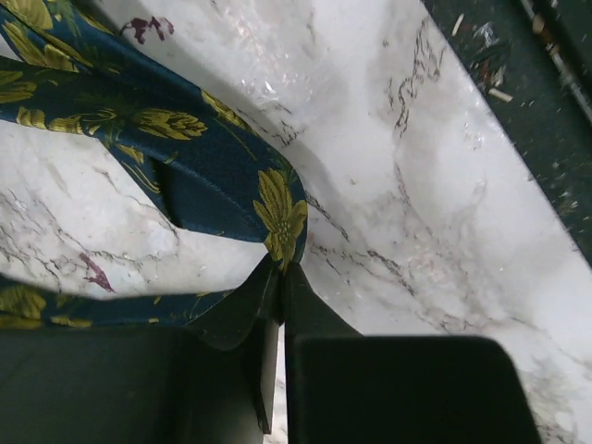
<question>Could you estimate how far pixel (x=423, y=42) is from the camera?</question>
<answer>13 centimeters from the camera.</answer>
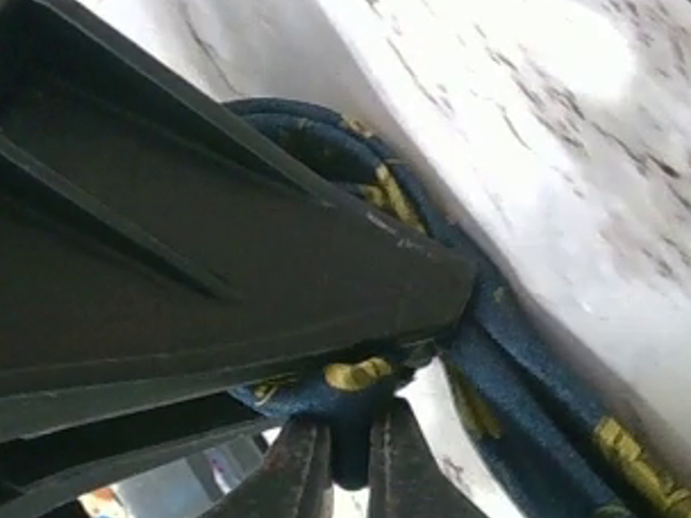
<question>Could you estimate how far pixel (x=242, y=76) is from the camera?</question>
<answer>19 centimeters from the camera.</answer>
